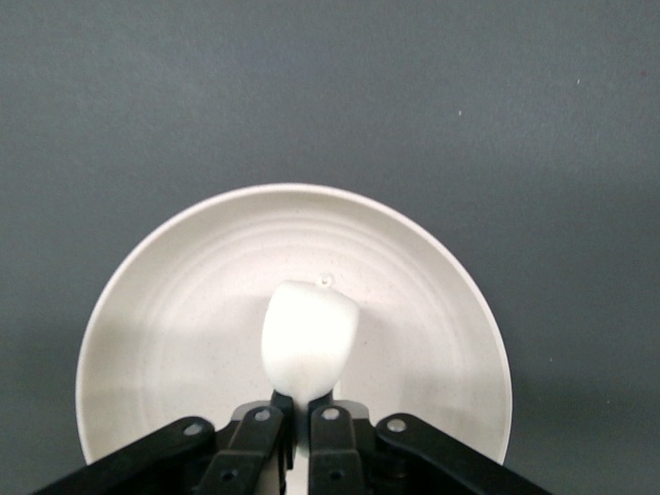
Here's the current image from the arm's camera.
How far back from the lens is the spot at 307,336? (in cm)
14.3 cm.
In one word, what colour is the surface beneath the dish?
Grey
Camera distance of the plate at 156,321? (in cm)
19.8 cm.
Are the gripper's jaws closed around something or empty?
The jaws are closed around a white object.
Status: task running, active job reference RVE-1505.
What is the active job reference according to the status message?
The active job reference is RVE-1505.
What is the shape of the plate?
The plate is round.
